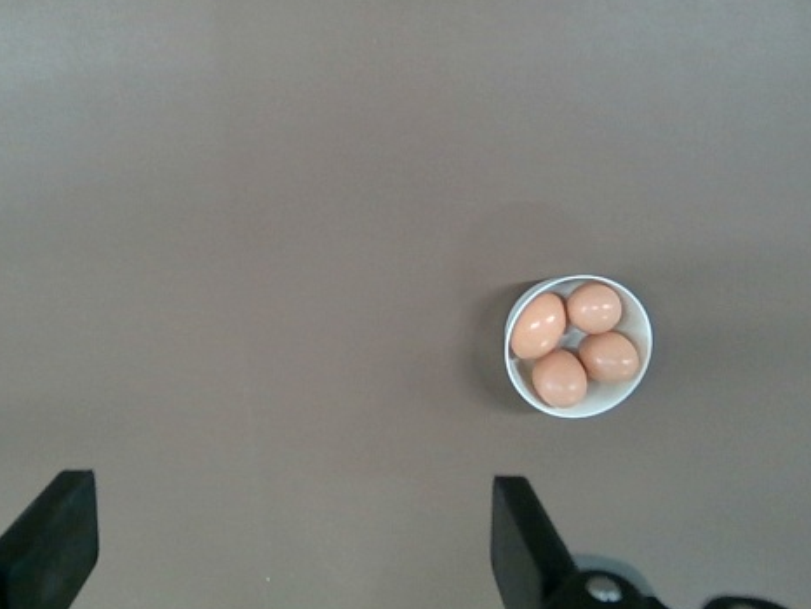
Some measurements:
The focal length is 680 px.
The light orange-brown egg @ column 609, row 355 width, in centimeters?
4.4 cm
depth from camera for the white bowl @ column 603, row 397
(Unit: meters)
0.546 m
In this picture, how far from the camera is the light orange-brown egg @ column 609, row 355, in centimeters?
53.6 cm
